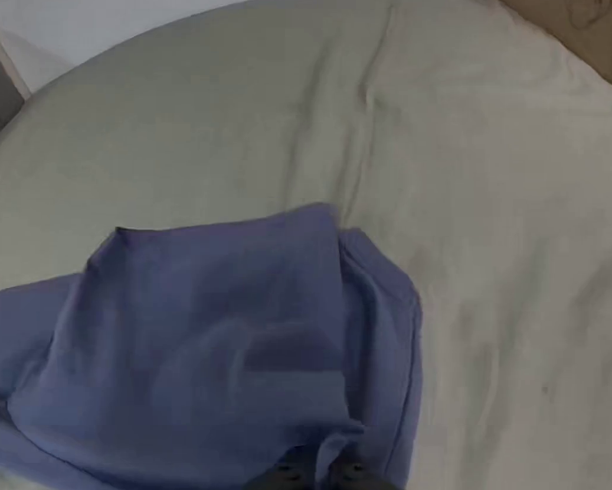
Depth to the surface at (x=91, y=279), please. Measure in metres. 0.190
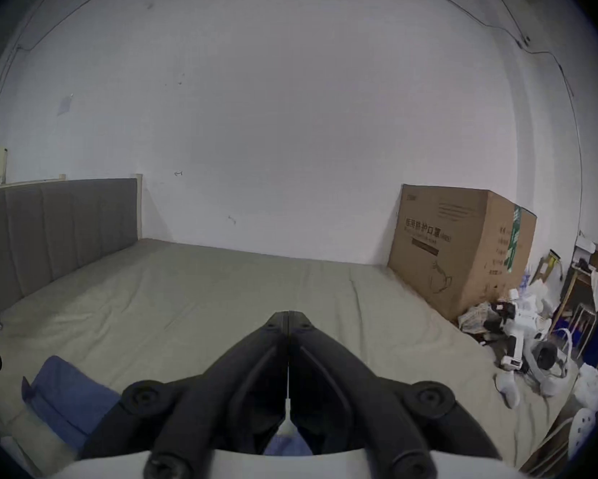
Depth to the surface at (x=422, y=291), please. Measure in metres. 0.812
